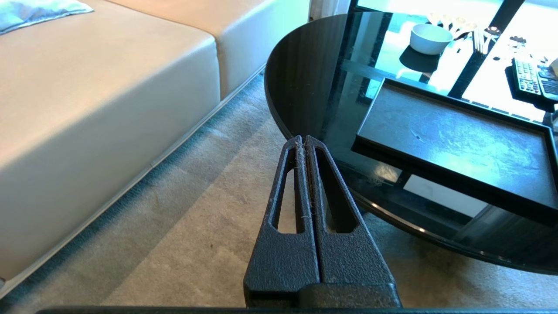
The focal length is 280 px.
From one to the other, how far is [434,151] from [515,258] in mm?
212

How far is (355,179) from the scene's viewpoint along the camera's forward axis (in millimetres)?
487

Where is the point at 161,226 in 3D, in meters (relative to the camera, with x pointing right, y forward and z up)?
(-0.369, 0.896, -0.195)

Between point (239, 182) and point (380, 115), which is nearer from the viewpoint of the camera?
point (380, 115)

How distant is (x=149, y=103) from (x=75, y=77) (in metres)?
0.17

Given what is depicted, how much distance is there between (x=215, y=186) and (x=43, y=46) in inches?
24.18

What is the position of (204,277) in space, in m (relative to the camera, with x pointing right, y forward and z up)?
(-0.210, 0.796, -0.315)

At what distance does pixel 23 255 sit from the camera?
620 millimetres

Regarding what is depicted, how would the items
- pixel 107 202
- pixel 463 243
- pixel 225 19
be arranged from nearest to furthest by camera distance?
pixel 463 243, pixel 107 202, pixel 225 19

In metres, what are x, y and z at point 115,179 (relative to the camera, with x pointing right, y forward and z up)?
(-0.440, 0.766, -0.041)

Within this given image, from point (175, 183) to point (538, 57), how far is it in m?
1.22

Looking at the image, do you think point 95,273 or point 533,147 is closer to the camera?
point 533,147

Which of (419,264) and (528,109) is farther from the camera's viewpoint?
(419,264)

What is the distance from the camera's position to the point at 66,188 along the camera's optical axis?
2.072 feet

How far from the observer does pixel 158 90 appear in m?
0.77

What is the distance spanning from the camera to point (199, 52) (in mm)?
871

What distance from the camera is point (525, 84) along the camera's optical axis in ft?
2.36

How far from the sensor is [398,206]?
0.46 meters

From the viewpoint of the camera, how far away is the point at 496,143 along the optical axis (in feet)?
1.85

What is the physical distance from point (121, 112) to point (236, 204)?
45.5 centimetres

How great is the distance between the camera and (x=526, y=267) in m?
0.40

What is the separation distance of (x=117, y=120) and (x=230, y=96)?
0.56m

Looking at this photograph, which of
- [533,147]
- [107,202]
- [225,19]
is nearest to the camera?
[533,147]
